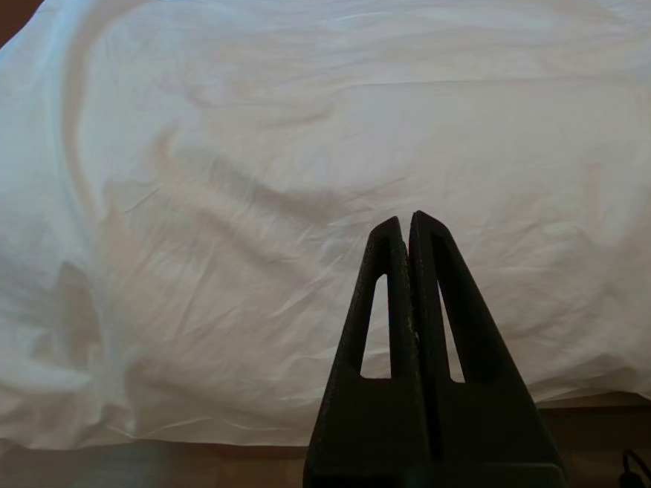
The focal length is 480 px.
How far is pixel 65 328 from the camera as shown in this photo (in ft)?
1.300

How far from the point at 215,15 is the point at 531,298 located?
1.517ft

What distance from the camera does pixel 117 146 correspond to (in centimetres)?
38.5

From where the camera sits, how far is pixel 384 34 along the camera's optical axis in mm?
485

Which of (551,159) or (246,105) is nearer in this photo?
(551,159)

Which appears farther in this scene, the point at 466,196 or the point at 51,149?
the point at 51,149

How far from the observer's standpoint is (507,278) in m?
0.328

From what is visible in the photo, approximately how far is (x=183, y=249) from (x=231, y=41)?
9.63 inches

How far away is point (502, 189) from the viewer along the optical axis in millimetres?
333

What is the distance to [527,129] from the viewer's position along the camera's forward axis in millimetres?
349

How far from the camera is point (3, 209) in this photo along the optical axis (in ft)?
1.274

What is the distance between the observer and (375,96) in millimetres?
398

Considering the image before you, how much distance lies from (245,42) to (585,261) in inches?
14.74

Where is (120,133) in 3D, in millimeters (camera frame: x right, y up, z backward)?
(-158, 86, -393)

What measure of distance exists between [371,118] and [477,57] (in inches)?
5.06

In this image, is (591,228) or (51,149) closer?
(591,228)

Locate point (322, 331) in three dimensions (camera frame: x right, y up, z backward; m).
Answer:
(-0.001, -0.066, -0.367)

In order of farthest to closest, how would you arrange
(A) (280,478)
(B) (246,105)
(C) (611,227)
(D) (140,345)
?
1. (A) (280,478)
2. (B) (246,105)
3. (D) (140,345)
4. (C) (611,227)

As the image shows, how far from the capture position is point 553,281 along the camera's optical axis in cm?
32.5

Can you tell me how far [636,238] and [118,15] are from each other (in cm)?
55.6

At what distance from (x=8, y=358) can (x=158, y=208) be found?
179mm

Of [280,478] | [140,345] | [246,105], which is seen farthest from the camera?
[280,478]

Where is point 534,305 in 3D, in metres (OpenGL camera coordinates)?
(0.147, -0.043, -0.330)
